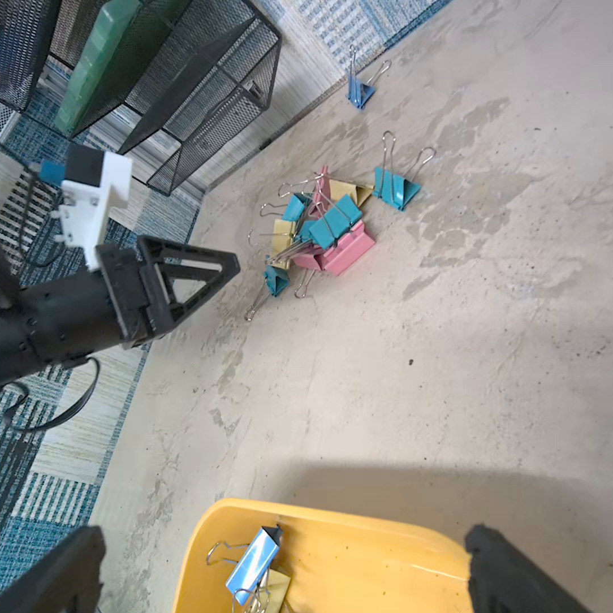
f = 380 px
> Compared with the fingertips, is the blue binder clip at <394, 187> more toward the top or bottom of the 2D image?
Top.
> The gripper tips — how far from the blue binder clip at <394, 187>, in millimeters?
330 mm.
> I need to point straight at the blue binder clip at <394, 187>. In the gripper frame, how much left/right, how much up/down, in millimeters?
Right: 99 mm, up: 45 mm.
